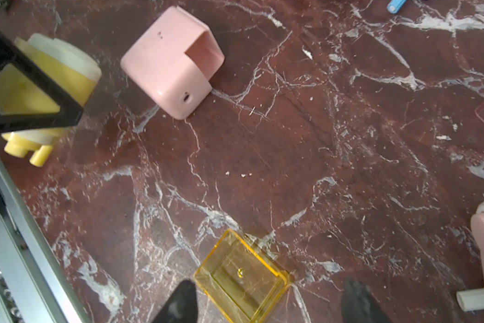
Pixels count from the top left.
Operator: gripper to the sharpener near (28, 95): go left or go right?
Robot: Left
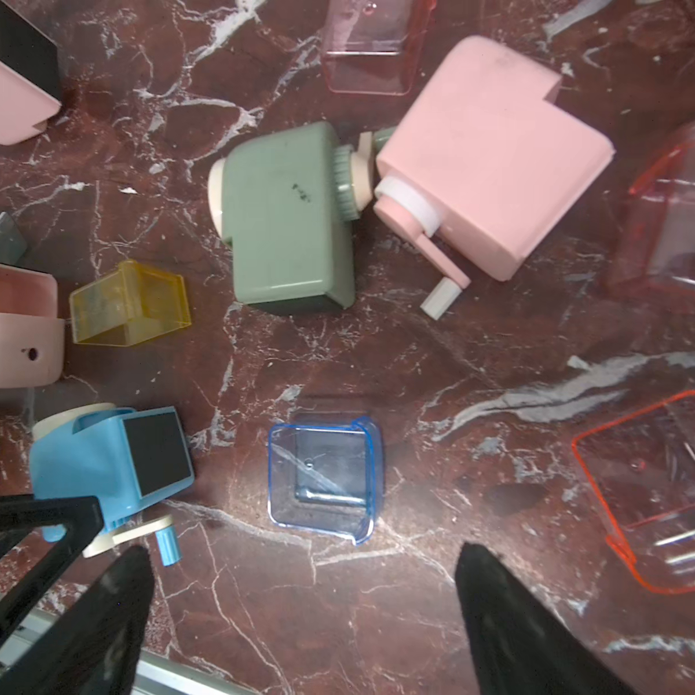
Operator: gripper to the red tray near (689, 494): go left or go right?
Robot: Right
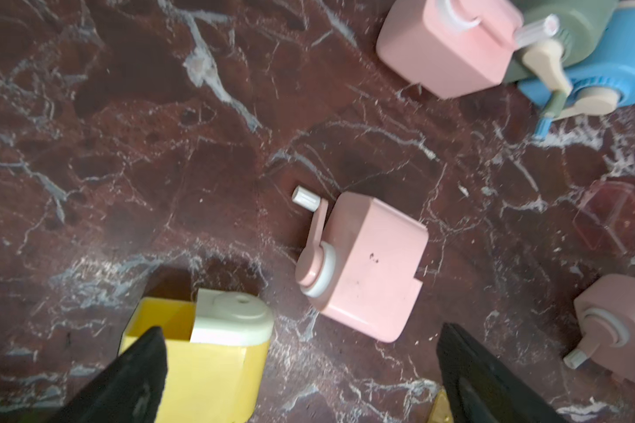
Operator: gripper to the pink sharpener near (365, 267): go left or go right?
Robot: Right
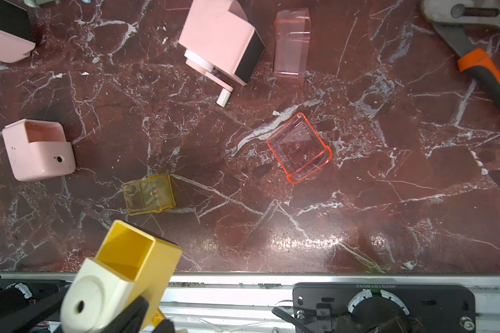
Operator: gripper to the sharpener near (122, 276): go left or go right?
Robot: Left
